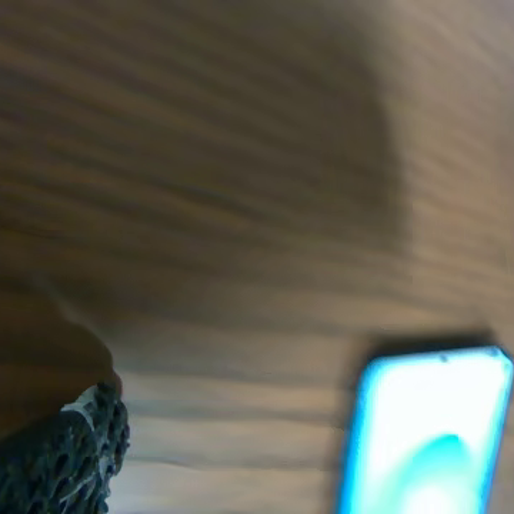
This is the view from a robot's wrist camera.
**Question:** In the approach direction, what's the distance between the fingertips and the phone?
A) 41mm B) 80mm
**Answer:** A

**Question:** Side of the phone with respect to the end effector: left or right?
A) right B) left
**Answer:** A

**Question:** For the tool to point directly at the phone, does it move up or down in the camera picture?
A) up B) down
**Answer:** B

